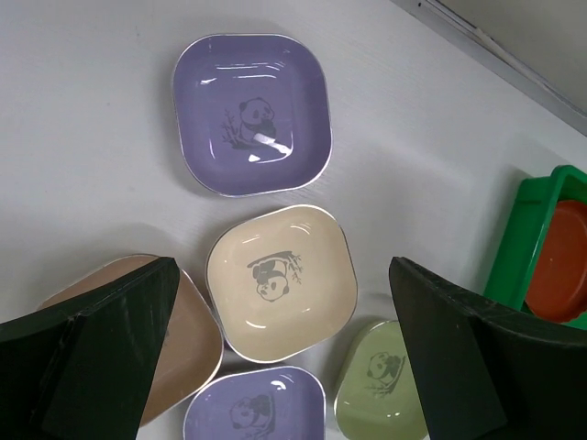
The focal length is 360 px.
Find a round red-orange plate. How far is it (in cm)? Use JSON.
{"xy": [557, 292], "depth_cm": 51.2}
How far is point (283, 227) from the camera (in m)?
0.376
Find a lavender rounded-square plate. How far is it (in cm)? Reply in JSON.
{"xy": [249, 92], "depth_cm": 35.1}
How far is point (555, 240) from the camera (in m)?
0.500
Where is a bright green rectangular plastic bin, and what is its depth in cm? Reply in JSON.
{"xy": [538, 194], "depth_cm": 43.8}
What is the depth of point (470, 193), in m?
0.452
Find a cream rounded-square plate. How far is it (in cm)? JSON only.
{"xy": [282, 281], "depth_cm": 38.1}
